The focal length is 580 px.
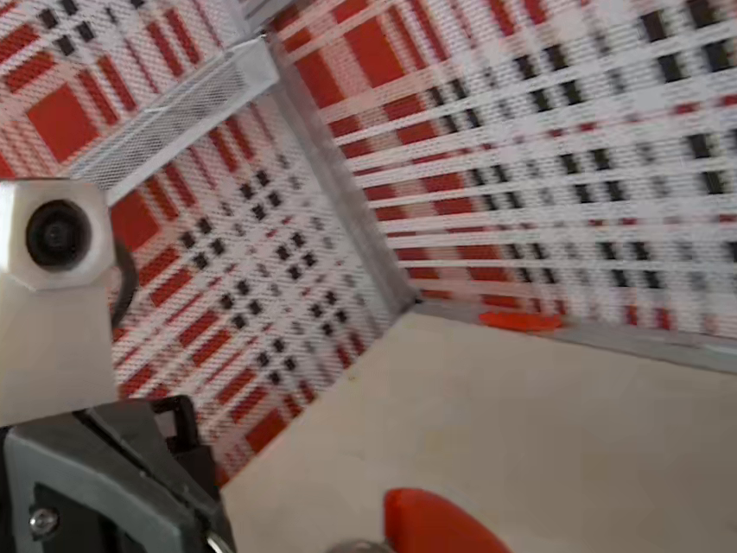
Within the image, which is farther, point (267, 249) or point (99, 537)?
point (267, 249)

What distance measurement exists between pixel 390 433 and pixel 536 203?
28.5 centimetres

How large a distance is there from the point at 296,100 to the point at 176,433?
2.255ft

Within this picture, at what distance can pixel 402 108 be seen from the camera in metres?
0.741

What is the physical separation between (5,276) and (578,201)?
605mm

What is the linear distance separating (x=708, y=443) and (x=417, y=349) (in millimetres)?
339

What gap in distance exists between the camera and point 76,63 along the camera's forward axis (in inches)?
26.34

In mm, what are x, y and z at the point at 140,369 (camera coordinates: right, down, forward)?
(-307, 119, 738)

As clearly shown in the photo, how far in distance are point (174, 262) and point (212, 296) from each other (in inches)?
2.91

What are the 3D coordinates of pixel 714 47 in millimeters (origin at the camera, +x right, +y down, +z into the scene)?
(234, -152, 509)

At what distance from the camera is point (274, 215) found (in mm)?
846

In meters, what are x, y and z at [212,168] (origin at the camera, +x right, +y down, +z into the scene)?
(-0.216, -0.140, 0.786)

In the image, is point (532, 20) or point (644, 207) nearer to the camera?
point (532, 20)

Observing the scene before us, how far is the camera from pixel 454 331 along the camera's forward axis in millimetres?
808

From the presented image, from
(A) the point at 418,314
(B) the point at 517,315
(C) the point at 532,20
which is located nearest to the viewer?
(C) the point at 532,20

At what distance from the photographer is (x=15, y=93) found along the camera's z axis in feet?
2.056

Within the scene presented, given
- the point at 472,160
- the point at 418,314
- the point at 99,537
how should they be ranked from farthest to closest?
the point at 418,314
the point at 472,160
the point at 99,537

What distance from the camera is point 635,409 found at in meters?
0.590

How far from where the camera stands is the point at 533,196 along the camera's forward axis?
2.314ft

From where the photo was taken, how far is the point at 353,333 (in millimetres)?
940

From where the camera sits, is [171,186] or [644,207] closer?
[644,207]

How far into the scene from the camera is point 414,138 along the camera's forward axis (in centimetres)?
76.0

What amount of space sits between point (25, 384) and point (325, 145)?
2.378 feet
